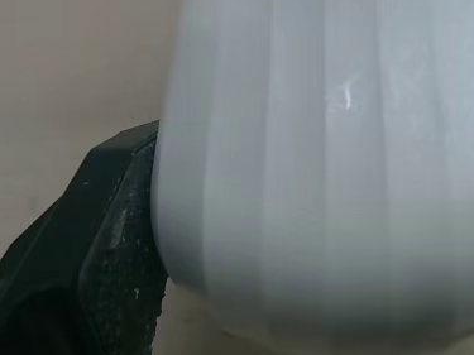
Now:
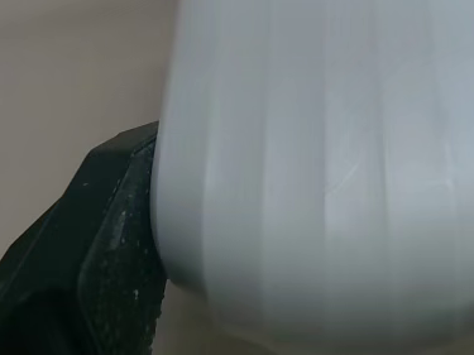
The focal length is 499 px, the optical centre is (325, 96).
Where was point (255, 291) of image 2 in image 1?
moved
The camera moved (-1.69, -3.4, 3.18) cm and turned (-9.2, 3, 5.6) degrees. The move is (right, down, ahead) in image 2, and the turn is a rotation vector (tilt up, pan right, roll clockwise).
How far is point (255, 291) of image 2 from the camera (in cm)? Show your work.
Match in image 1: it moved, so can't triangulate
Estimated depth ≈ 6.1 cm
